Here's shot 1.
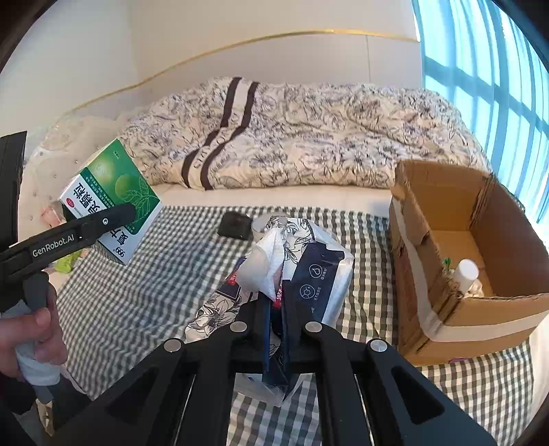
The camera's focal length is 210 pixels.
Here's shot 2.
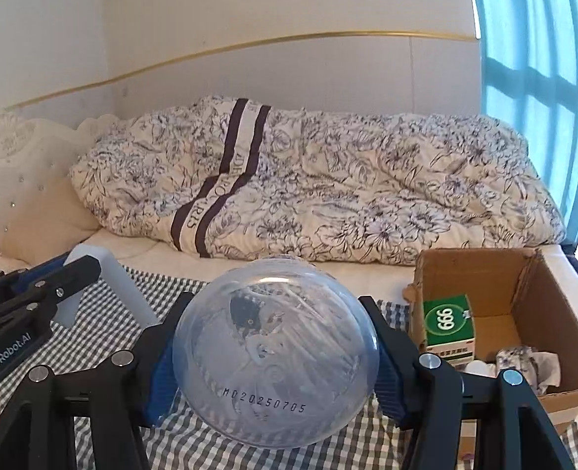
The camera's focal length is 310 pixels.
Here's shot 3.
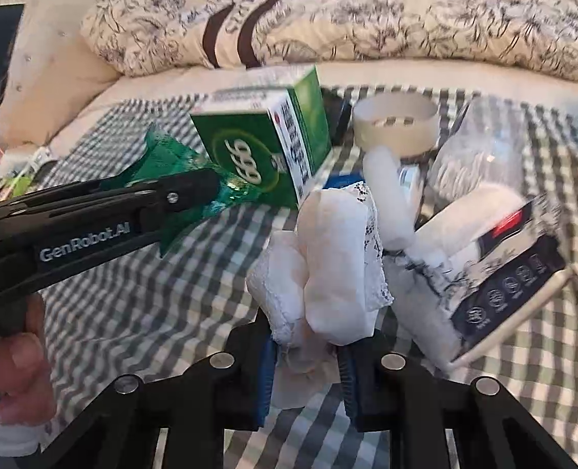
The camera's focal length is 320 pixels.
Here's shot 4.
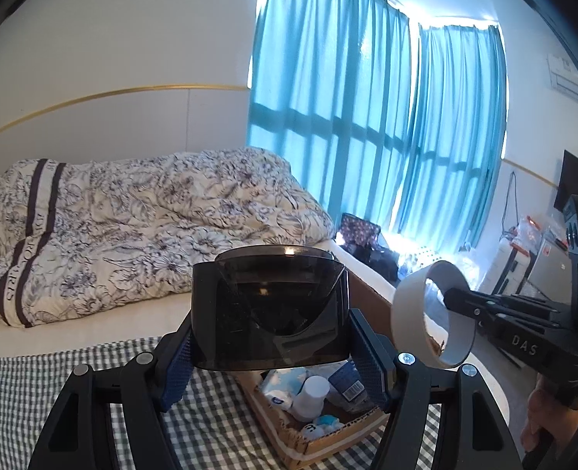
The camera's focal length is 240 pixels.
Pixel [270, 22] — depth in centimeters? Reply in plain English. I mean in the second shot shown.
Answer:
Looks like 116.1 cm.
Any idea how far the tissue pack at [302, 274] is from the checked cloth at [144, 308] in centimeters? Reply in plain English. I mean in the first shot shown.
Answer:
34.7 cm or so.
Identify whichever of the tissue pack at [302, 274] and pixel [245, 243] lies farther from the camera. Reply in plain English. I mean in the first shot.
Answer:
Pixel [245, 243], I'd say.
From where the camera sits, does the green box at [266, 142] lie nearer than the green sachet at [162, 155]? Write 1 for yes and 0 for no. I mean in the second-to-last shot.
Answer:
0
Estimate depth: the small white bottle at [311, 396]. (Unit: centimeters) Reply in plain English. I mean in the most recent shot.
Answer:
Roughly 23.3 cm from the viewpoint.
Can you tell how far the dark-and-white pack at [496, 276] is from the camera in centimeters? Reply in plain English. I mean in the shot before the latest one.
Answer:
About 15.1 cm.
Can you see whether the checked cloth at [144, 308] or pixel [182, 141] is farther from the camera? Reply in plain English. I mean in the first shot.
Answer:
Pixel [182, 141] is the more distant one.
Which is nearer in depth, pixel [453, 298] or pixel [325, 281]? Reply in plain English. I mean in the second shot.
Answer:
Pixel [325, 281] is in front.
